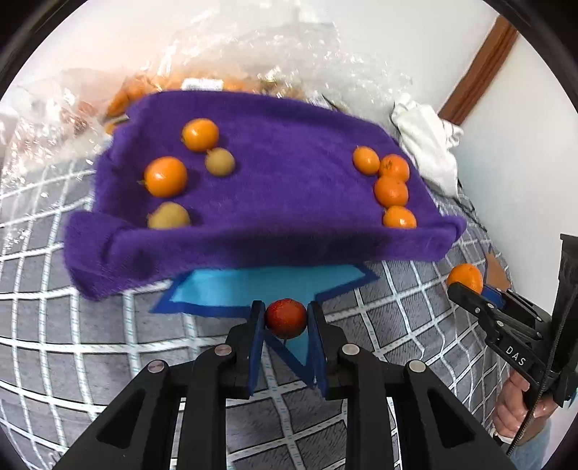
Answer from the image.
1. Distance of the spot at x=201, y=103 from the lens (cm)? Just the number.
20.1
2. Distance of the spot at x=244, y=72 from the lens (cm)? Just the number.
25.4
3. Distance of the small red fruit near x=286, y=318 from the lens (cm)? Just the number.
10.9
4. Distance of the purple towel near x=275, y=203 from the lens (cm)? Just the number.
18.4
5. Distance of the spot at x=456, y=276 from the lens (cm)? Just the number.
16.6
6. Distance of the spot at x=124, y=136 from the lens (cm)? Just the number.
13.2
